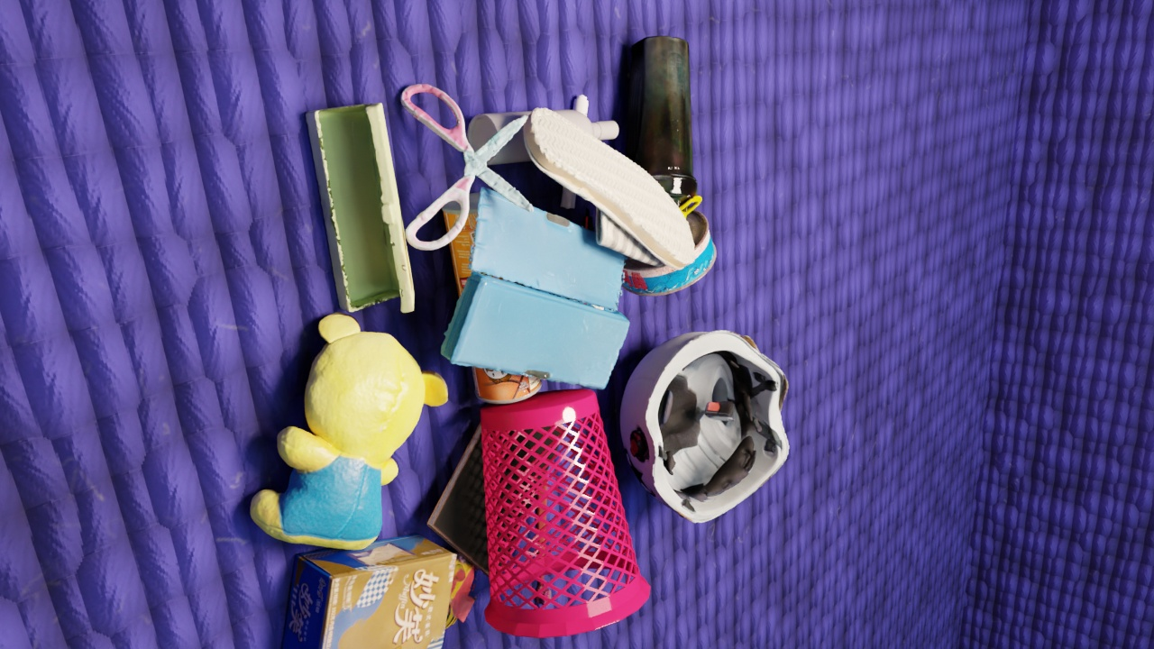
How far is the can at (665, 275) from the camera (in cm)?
105.0
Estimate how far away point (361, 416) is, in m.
0.734
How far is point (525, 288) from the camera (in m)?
0.835
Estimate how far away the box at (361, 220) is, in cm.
76.3
